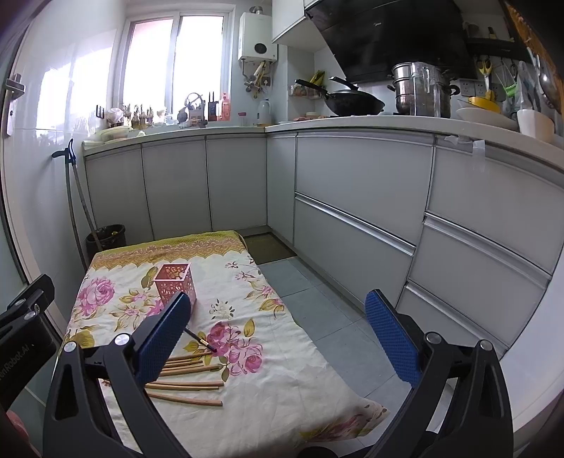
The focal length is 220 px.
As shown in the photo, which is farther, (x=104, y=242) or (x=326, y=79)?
(x=326, y=79)

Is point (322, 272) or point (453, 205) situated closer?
point (453, 205)

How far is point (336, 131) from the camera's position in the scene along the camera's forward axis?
29.76 inches

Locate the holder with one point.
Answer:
(174, 285)

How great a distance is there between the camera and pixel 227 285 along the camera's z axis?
56.3cm

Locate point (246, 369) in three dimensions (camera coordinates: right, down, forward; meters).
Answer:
(-0.055, 0.240, 0.325)

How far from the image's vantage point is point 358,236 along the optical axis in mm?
773

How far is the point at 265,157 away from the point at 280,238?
557 mm

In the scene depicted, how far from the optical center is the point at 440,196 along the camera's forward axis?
443 millimetres

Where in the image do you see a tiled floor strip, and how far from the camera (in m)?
(317, 310), 0.893 m

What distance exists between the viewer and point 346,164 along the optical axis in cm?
75.4

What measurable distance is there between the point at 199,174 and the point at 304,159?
650mm

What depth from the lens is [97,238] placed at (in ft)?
2.374

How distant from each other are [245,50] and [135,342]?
6.622 feet

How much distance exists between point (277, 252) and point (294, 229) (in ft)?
0.731

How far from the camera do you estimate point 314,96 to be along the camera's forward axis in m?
1.486

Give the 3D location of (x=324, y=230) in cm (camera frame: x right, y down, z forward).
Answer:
(20.7, -0.9, 96.6)

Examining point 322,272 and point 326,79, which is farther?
point 326,79

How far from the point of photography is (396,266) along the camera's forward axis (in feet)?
2.038
